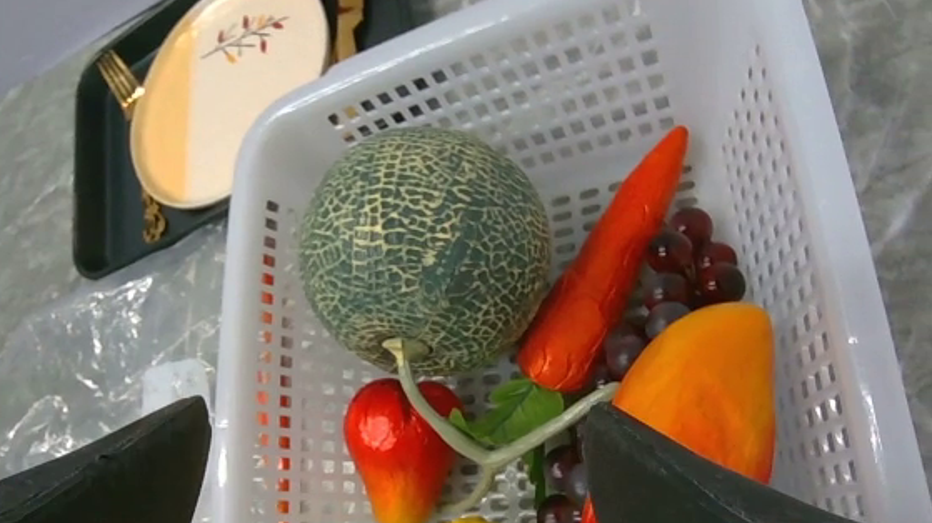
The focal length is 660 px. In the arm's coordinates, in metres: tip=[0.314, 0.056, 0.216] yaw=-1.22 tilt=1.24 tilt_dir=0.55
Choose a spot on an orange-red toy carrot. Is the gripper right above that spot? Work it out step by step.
Orange-red toy carrot: pixel (586, 303)
Where the gripper would land: (619, 484)
Error right in the image ≈ 0.002 m
Error up in the image ≈ 0.079 m
Image right, in the arm's axes = (cos(yaw), sin(yaw)) = (cos(-1.22), sin(-1.22)) = (0.344, -0.939)
Image up, in the arm's axes = (-sin(yaw), cos(yaw)) = (0.939, 0.344)
Move = error right × image right + error up × image up = 0.002 × (0.344, -0.939) + 0.079 × (0.939, 0.344) = (0.075, 0.025) m
New position = tip + move = (0.314, 0.056) + (0.075, 0.025) = (0.389, 0.081) m
Distance to move = √(0.075² + 0.025²) = 0.079 m
Lined up (within 0.02 m)? 0.079 ≥ 0.02, so no
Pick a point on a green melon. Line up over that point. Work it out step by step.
Green melon: pixel (425, 229)
Where the gripper would land: (619, 484)
Error right in the image ≈ -0.036 m
Error up in the image ≈ 0.092 m
Image right, in the arm's axes = (cos(yaw), sin(yaw)) = (cos(-1.22), sin(-1.22)) = (0.344, -0.939)
Image up, in the arm's axes = (-sin(yaw), cos(yaw)) = (0.939, 0.344)
Move = error right × image right + error up × image up = -0.036 × (0.344, -0.939) + 0.092 × (0.939, 0.344) = (0.074, 0.065) m
New position = tip + move = (0.314, 0.056) + (0.074, 0.065) = (0.388, 0.121) m
Distance to move = √(0.074² + 0.065²) = 0.098 m
Lined up before the move (within 0.02 m)? 0.098 ≥ 0.02, so no
